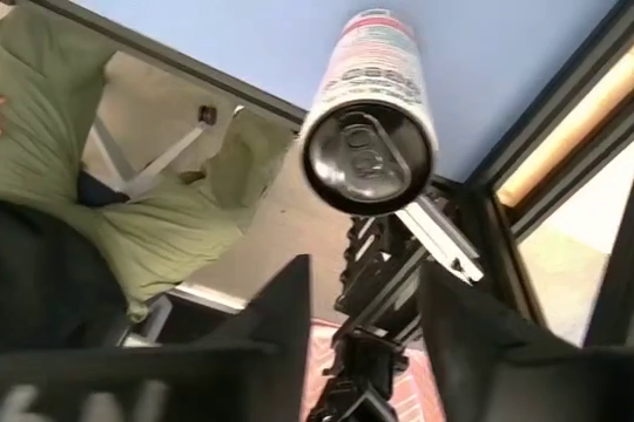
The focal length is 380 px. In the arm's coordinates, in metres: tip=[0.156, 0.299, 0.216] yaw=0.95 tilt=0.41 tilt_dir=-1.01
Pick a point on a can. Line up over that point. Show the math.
Can: at (366, 133)
Where the gripper would land: (383, 162)
Offset right in the picture: about -0.007 m
Offset up in the picture: about 0.011 m
Picture right, in the arm's axes = (cos(yaw), sin(yaw)) = (cos(0.95), sin(0.95)) = (0.582, 0.813)
Picture up, in the arm's axes = (-sin(yaw), cos(yaw)) = (-0.813, 0.582)
Move = offset right * picture right + offset up * picture up = -0.007 * (0.582, 0.813) + 0.011 * (-0.813, 0.582) = (-0.013, 0.001) m
Goal = tip + move = (0.156, 0.299) + (-0.013, 0.001) = (0.143, 0.300) m
Length of the move = sqrt((-0.013)^2 + 0.001^2) = 0.013 m
Lined up already (within 0.02 m)? 0.013 < 0.02, so yes
